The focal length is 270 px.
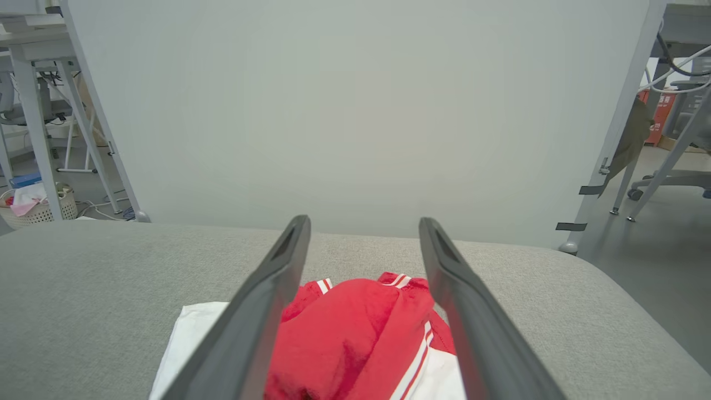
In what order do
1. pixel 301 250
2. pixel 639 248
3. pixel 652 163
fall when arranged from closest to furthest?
pixel 301 250, pixel 639 248, pixel 652 163

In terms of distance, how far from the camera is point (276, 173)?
68.1cm

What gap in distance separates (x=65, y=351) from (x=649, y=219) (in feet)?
6.582

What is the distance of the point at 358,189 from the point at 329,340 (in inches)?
19.00

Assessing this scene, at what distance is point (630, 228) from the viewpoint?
1209 mm

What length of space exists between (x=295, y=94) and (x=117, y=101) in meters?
0.476

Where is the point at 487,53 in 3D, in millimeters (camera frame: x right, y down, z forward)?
(249, -272, 499)

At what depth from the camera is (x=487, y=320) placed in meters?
0.066

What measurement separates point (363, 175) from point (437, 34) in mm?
318

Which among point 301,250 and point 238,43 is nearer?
point 301,250

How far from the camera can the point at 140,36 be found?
22.93 inches

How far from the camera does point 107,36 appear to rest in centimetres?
59.3

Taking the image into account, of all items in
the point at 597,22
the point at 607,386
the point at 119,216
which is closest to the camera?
the point at 607,386

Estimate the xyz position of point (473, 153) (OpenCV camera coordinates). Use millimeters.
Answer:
(257, -99, 585)

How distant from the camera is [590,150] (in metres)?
0.545

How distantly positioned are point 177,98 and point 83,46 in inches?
10.31

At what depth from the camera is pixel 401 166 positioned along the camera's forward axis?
2.045 ft

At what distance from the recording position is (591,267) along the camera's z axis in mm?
409

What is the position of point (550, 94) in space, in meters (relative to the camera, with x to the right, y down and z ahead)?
(0.377, -0.201, 0.512)

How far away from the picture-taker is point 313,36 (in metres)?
0.532

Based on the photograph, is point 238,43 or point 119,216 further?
point 119,216

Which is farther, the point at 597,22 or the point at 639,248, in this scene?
the point at 639,248

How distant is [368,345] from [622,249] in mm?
1395
